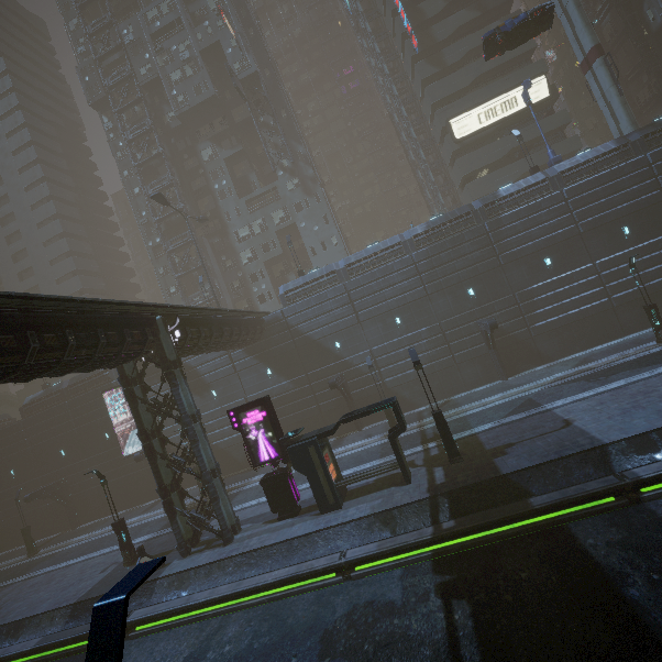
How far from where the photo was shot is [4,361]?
36.5 feet

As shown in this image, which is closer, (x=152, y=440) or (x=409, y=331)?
(x=152, y=440)

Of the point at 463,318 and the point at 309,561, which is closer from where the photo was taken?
the point at 309,561

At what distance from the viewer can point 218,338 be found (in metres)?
23.9

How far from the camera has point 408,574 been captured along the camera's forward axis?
39.8 ft

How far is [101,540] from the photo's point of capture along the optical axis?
2734 cm

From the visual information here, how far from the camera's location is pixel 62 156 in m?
58.9

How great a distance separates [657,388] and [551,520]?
9.26 meters

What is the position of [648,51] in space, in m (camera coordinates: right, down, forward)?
(32.96, -29.07, 35.23)

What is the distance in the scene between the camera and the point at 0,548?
37.9m

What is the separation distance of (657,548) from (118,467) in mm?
39297

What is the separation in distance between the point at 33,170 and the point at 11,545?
1966 inches

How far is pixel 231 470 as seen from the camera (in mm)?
32387

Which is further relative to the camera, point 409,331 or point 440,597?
point 409,331

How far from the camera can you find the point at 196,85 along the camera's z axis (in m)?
44.2

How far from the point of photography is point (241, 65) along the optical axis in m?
43.0

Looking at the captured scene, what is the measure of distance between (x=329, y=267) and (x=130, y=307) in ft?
58.1

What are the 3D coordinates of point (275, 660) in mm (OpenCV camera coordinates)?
(-1665, 9949, 10877)

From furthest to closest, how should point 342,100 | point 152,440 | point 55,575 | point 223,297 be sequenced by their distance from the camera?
1. point 342,100
2. point 223,297
3. point 55,575
4. point 152,440

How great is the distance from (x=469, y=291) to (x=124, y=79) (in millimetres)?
52703

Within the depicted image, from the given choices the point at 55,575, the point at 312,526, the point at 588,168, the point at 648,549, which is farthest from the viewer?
the point at 588,168

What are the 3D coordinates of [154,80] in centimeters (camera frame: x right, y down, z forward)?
(-2296, -3264, 4579)

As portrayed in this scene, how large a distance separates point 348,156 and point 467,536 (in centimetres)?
6970
